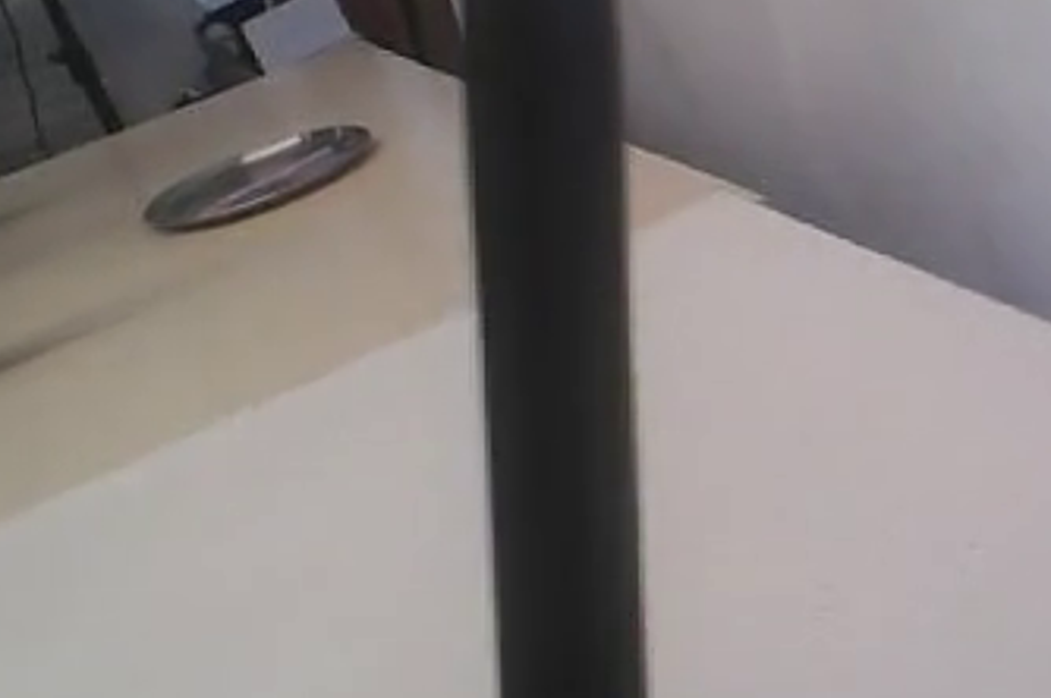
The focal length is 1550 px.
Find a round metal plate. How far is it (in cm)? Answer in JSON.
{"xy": [262, 177], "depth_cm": 177.4}
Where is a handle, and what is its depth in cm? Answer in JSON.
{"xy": [555, 353], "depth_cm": 9.2}
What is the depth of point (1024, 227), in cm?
96.2
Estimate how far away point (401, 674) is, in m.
0.710
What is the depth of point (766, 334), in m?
0.913
